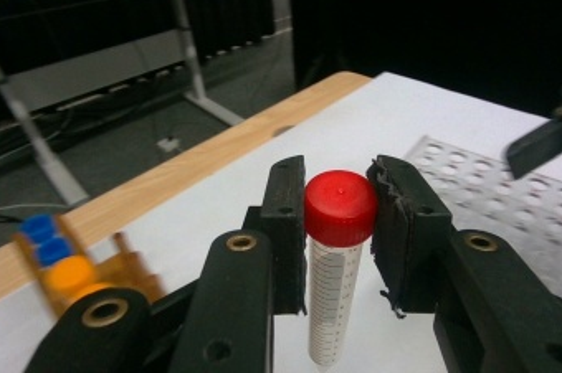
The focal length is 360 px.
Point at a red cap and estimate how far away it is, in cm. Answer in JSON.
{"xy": [341, 195], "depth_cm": 9.3}
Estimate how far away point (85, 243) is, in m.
0.393
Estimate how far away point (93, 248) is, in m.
0.360
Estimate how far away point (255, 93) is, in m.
1.989
